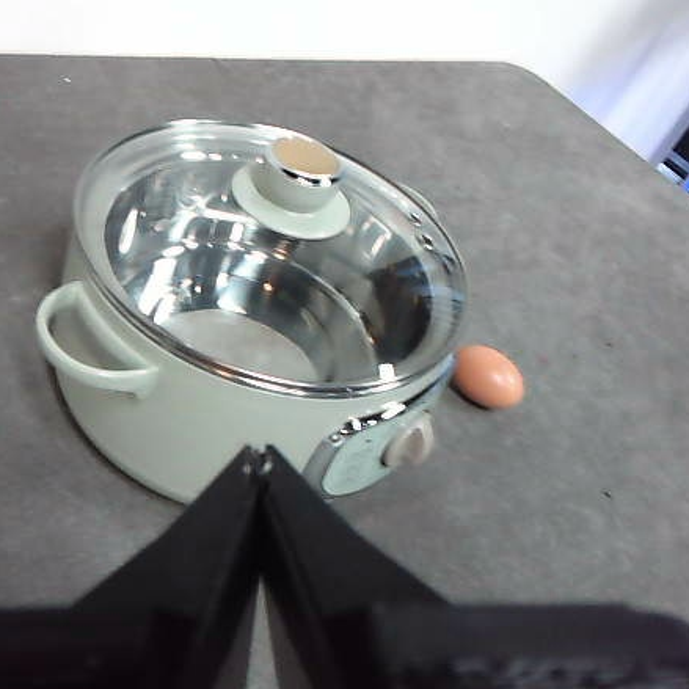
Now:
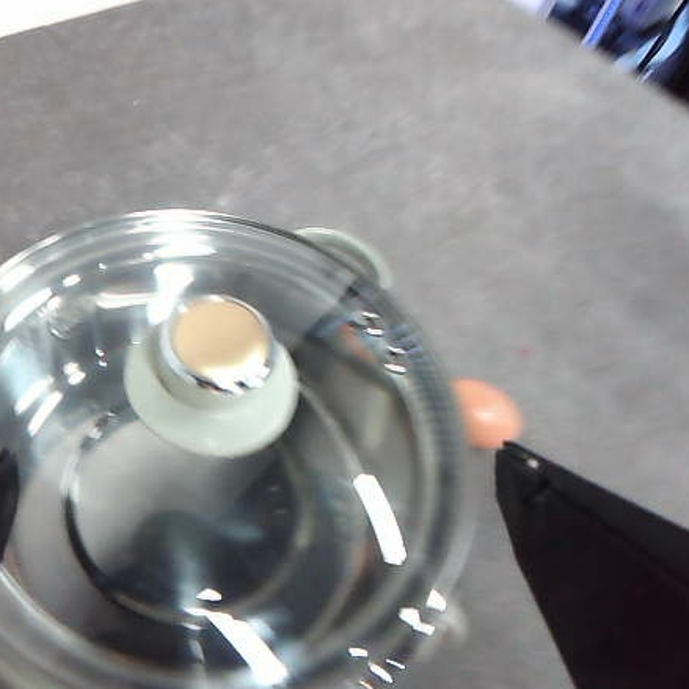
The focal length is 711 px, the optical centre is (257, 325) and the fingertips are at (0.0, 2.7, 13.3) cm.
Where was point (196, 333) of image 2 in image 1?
[290, 151]
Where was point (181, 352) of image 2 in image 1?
[277, 155]
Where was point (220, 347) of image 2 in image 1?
[303, 163]
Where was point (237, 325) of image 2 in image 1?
[318, 156]
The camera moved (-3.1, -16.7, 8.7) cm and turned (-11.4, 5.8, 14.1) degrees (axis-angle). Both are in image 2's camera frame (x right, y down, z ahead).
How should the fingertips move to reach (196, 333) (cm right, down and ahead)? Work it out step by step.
Match in image 1: (290, 151)
Lens distortion: small
With the camera's turn undone = (290, 151) rotated by (11.4, -5.8, -14.1) degrees = (153, -2)
Disparity in y = -2 - 333 = -335 px
Pixels from centre = -2 - 325 = -327 px
Depth = (focal length · move down - pixels from centre · move ahead) / disparity = (711 · (-16.7) - (-327) · 8.7) / (-335) = (-11873.7 - (-2844.9)) / (-335) = -9028.8 / (-335) = 27.0 cm
Right of the camera = (x - centre x) · depth / focal length = (196 - 257) · 27.0 / 711 = -2.3 cm
Down from the camera = (y - centre y) · depth / focal length = (333 - 325) · 27.0 / 711 = 0.3 cm
Offset = (right, down, depth) - fingertips = (-2.3, 0.3, 27.0) - (0.0, 2.7, 13.3) = (-2.3, -2.4, 13.7) cm
Is that point where the fingertips would close? no
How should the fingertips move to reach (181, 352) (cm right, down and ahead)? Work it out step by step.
Match in image 1: (277, 155)
Lens distortion: small
With the camera's turn undone = (277, 155) rotated by (11.4, -5.8, -14.1) degrees = (141, 5)
Disparity in y = 5 - 352 = -347 px
Pixels from centre = 5 - 325 = -320 px
Depth = (focal length · move down - pixels from centre · move ahead) / disparity = (711 · (-16.7) - (-320) · 8.7) / (-347) = (-11873.7 - (-2784)) / (-347) = -9089.7 / (-347) = 26.2 cm
Right of the camera = (x - centre x) · depth / focal length = (181 - 257) · 26.2 / 711 = -2.8 cm
Down from the camera = (y - centre y) · depth / focal length = (352 - 325) · 26.2 / 711 = 1.0 cm
Offset = (right, down, depth) - fingertips = (-2.8, 1.0, 26.2) - (0.0, 2.7, 13.3) = (-2.8, -1.7, 12.9) cm
Is that point where the fingertips would close? no
